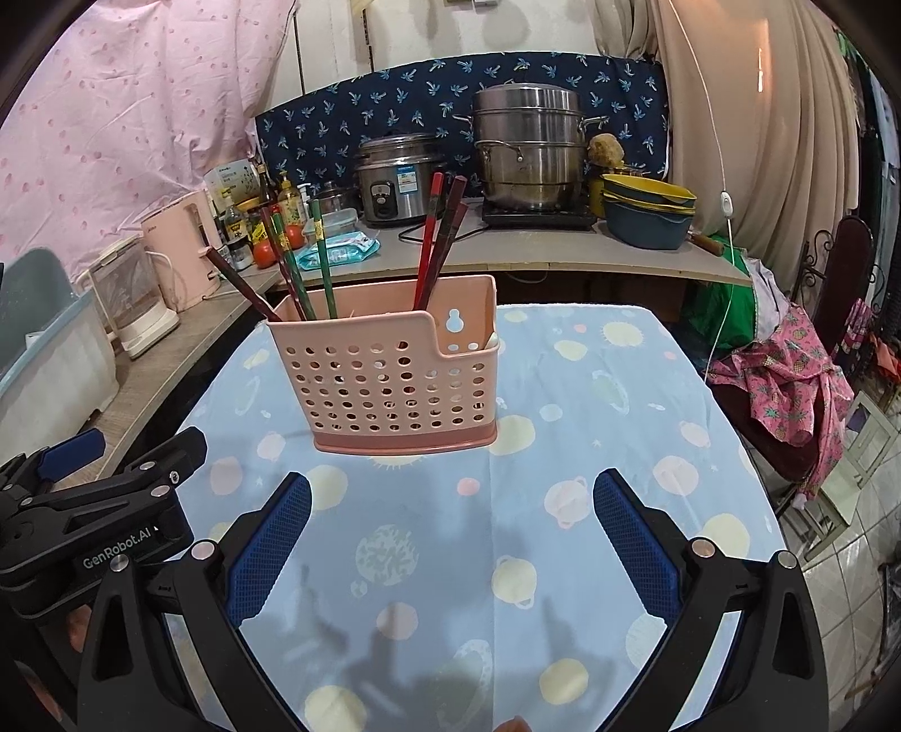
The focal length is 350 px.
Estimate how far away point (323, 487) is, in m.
0.29
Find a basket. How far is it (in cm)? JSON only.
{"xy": [383, 379], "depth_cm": 27.6}
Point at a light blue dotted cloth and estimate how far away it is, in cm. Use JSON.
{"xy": [451, 590], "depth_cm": 21.9}
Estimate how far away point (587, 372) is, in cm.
39.3
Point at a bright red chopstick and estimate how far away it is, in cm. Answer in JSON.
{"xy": [439, 176], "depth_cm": 24.8}
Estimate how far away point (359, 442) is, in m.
0.32
